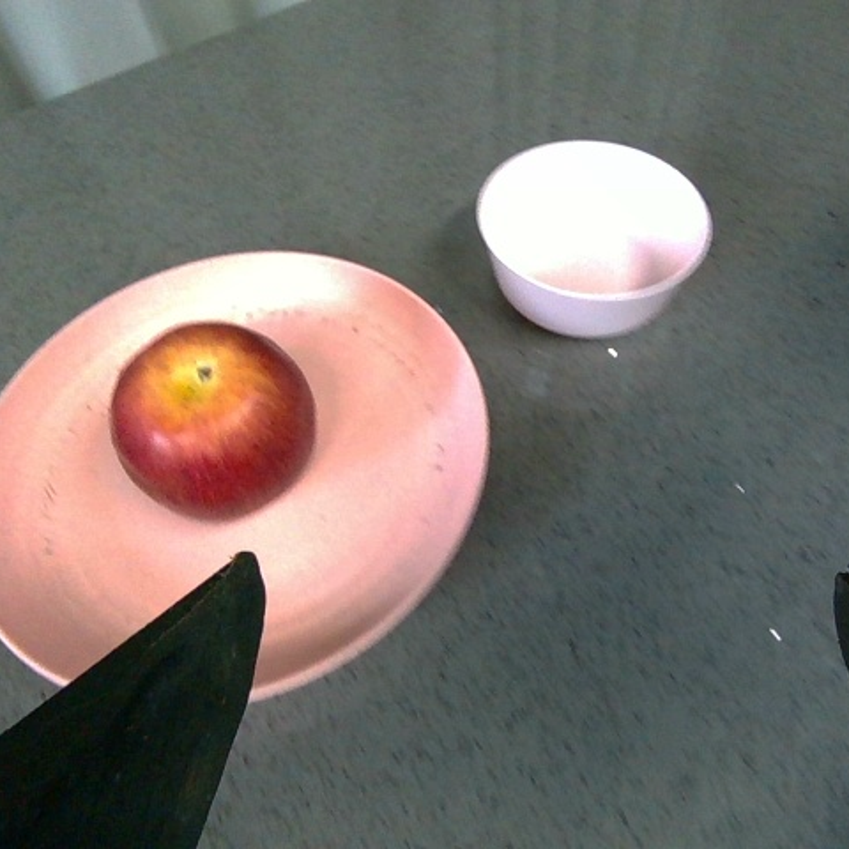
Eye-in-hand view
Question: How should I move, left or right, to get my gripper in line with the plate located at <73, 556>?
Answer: Left.

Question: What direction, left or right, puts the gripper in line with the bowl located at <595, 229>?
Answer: Right.

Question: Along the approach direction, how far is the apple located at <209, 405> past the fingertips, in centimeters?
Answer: Approx. 15.2 cm.

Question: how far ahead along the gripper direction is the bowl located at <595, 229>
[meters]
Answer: Approx. 0.334 m.

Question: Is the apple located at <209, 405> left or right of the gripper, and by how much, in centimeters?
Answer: Left: 10.7 cm.

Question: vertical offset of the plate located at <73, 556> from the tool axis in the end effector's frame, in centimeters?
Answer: Down: 12.4 cm.

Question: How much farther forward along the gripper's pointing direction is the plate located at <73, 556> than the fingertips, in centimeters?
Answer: Approx. 15.5 cm.

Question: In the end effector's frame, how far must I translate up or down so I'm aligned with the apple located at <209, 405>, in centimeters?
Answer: Down: 5.1 cm.

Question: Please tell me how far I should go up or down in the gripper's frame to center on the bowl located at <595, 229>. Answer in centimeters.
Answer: Down: 3.1 cm.

